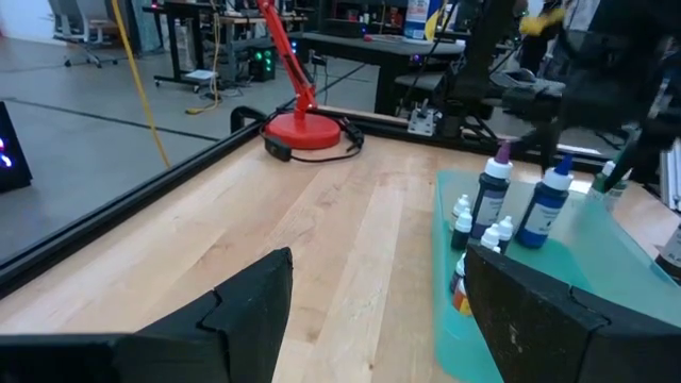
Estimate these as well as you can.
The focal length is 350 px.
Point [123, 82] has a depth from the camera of 167 in.
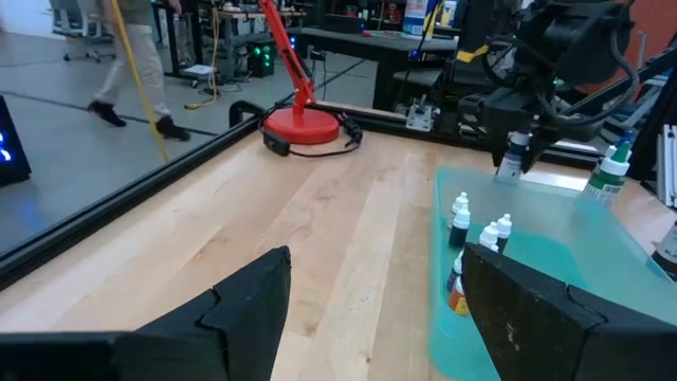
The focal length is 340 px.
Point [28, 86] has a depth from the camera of 141 in.
